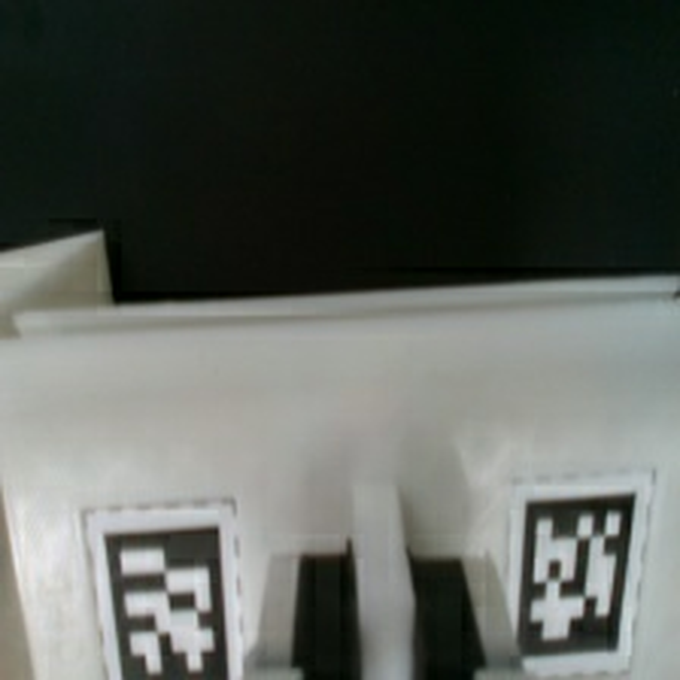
What depth does the camera see point (x=377, y=232) at?
Answer:
The camera is 13.5 cm from point (x=377, y=232).
What distance separates point (x=490, y=89) from the camera?
Answer:
Maybe 13.0 cm.
From where this photo was taken, how far away is point (x=456, y=529)?
Answer:
Its depth is about 12.0 cm.
